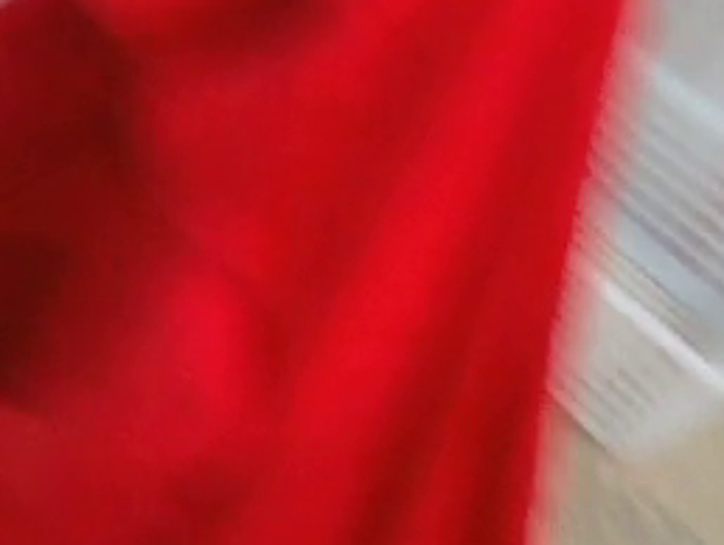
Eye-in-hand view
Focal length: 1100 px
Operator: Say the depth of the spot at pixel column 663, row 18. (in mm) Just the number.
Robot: 784
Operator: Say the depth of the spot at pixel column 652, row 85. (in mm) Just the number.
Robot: 742
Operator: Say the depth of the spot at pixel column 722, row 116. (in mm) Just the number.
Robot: 723
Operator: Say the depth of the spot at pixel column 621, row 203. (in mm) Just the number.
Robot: 765
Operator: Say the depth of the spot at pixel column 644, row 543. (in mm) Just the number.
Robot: 566
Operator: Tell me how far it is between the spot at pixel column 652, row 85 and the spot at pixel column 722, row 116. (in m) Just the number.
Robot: 0.051
